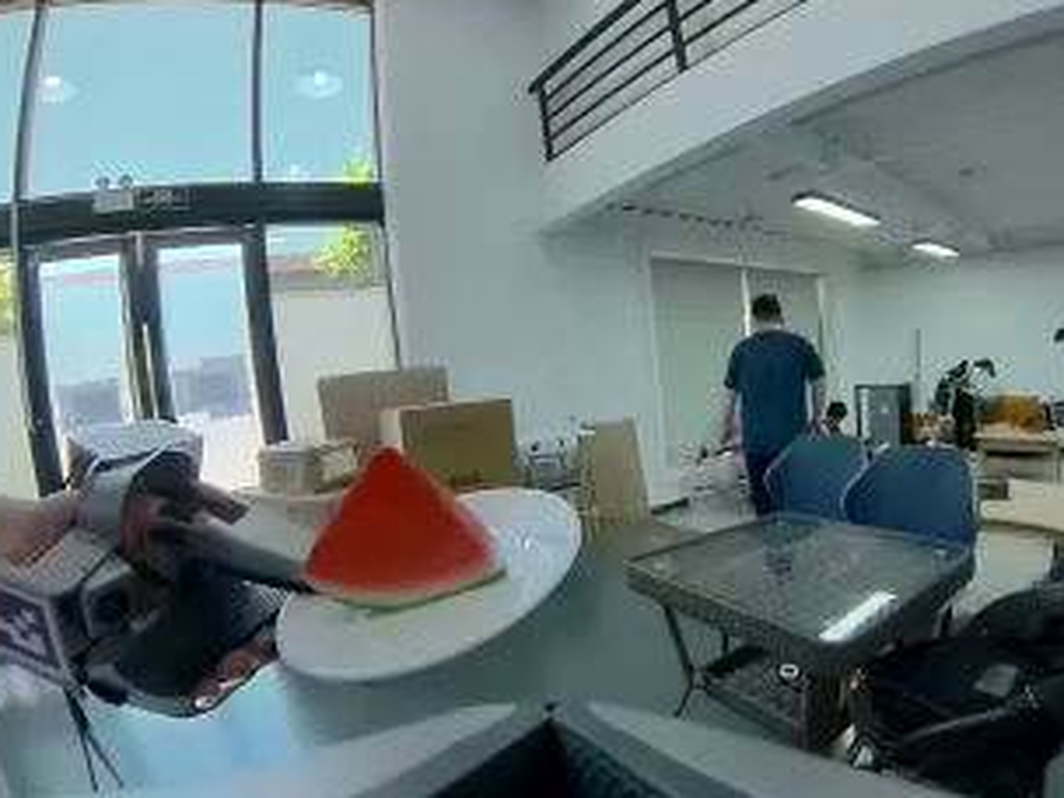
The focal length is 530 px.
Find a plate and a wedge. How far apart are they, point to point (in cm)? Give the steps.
Plate: at (495, 575), depth ≈ 23.1 cm
Wedge: at (400, 533), depth ≈ 22.8 cm
Offset across the image ≈ 4.6 cm
Depth offset = 23.1 − 22.8 = 0.3 cm
Straight-line distance = √(offset across the image² + depth offset²) = √(4.6² + 0.3²) = 4.6 cm
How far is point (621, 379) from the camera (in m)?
4.510
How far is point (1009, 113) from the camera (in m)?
2.266
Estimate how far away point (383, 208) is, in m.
3.495
